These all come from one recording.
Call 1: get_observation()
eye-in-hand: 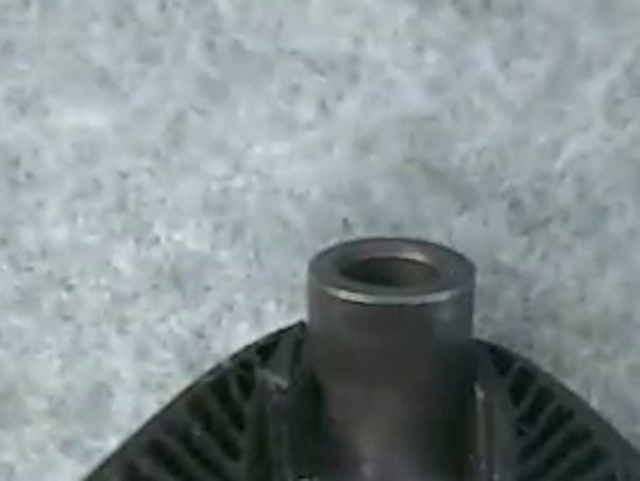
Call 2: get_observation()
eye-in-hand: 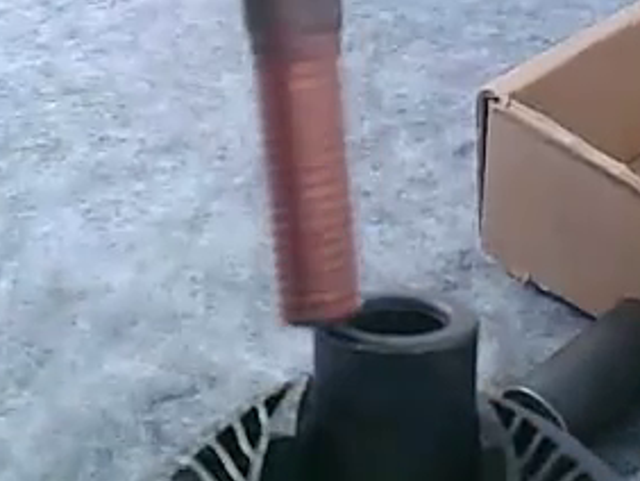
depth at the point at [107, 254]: 10 inches
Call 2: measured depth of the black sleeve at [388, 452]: 5 inches
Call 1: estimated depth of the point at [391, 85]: 5 inches
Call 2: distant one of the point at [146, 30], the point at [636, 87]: the point at [146, 30]
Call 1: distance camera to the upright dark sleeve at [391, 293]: 4 inches
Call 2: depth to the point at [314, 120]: 4 inches
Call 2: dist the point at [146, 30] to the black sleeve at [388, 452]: 10 inches
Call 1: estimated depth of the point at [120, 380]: 5 inches
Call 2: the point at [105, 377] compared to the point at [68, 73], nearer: the point at [105, 377]
